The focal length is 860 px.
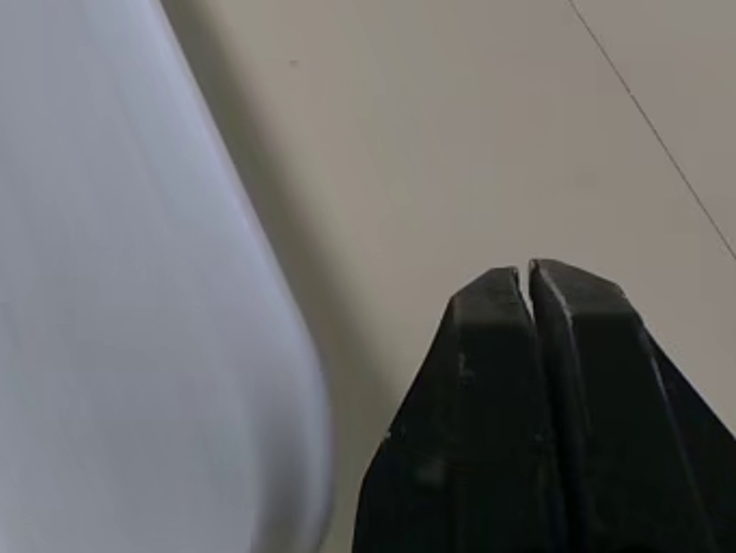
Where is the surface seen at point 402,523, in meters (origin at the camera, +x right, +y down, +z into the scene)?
(0.003, 0.018, 0.064)

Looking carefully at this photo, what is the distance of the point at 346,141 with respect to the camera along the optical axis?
0.624ft

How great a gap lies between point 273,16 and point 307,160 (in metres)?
0.039

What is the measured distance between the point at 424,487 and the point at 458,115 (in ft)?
0.480

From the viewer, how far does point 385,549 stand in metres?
0.062

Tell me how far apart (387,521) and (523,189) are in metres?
0.143

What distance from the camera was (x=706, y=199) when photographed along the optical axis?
20.6 centimetres

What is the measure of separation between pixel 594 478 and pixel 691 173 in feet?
0.540

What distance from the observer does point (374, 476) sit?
6.7cm

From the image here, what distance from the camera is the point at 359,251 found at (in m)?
0.181

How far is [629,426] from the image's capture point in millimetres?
66

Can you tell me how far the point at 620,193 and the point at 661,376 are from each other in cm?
13.9

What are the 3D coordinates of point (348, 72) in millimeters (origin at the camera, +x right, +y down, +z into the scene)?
(-4, -48, 197)

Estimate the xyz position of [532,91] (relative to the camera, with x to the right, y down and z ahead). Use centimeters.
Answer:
(4.1, -4.6, 20.7)

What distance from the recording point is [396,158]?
0.192 m

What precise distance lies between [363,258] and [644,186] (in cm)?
7.5

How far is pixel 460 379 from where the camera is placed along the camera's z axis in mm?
73

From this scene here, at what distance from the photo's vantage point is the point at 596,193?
0.659ft
